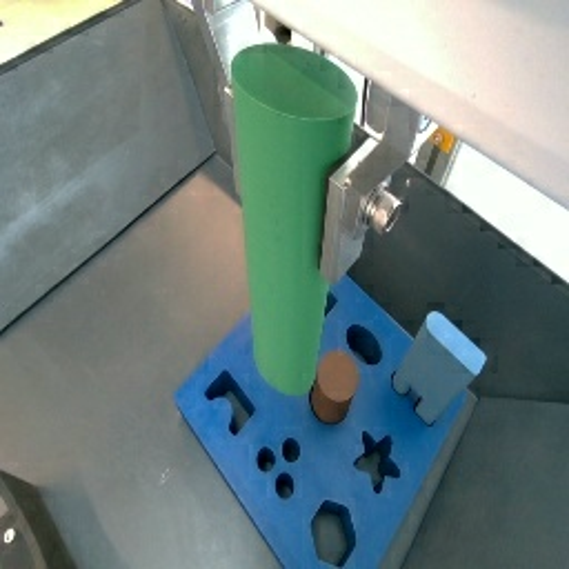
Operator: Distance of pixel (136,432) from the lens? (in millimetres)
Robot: 406 millimetres
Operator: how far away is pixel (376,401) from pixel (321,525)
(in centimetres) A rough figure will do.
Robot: 11 centimetres
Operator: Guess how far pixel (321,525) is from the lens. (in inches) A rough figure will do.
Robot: 14 inches
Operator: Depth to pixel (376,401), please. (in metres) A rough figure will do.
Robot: 0.37 metres
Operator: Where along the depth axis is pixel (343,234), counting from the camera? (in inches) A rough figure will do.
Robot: 5 inches
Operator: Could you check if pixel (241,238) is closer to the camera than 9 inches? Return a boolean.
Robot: false
